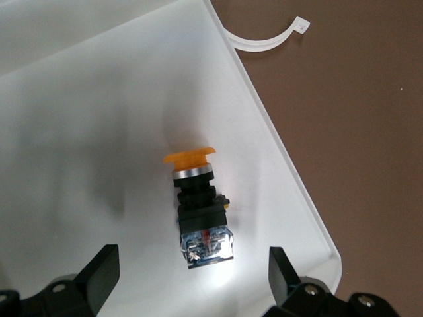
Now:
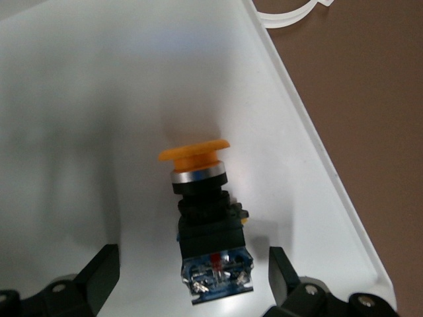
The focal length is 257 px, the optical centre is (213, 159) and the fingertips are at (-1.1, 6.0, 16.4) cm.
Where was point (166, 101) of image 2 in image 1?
[166, 117]
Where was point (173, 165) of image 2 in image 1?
[173, 166]
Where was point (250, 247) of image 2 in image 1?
[231, 225]
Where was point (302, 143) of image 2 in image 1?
[271, 150]
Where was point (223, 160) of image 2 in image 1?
[211, 162]
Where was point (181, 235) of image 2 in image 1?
[180, 217]
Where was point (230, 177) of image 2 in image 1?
[217, 175]
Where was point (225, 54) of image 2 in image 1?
[212, 83]
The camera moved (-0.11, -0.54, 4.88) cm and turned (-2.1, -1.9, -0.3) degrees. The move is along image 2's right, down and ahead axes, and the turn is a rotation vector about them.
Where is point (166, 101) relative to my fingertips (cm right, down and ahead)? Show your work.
Match in image 1: (166, 117)
Lens distortion: small
With the camera's turn undone = (166, 117) rotated by (2.1, 1.9, 0.3) degrees = (175, 107)
Shift in x = 175 − 166 = 9 px, too small to triangulate
Depth by eye ≈ 15.5 cm
Right of the camera = (x − centre x) × depth ÷ focal length = (166 − 213) × 15.5 ÷ 257 = -2.8 cm
Down from the camera = (y − centre y) × depth ÷ focal length = (101 − 159) × 15.5 ÷ 257 = -3.5 cm
Offset = (right, down, depth) − fingertips = (-2.8, -3.5, 15.5) − (-1.1, 6.0, 16.4) = (-1.7, -9.5, -0.9) cm
Is that point where the fingertips would close? no
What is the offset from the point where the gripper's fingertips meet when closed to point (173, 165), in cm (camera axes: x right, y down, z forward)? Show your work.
Match in image 1: (173, 166)
Lens distortion: small
With the camera's turn undone = (173, 166) rotated by (2.1, 1.9, 0.3) degrees = (182, 156)
Shift in x = 182 − 173 = 9 px, too small to triangulate
Depth by eye ≈ 15.6 cm
Right of the camera = (x − centre x) × depth ÷ focal length = (173 − 213) × 15.6 ÷ 257 = -2.4 cm
Down from the camera = (y − centre y) × depth ÷ focal length = (165 − 159) × 15.6 ÷ 257 = 0.4 cm
Offset = (right, down, depth) − fingertips = (-2.4, 0.4, 15.6) − (-1.1, 6.0, 16.4) = (-1.3, -5.6, -0.8) cm
Is that point where the fingertips would close? no
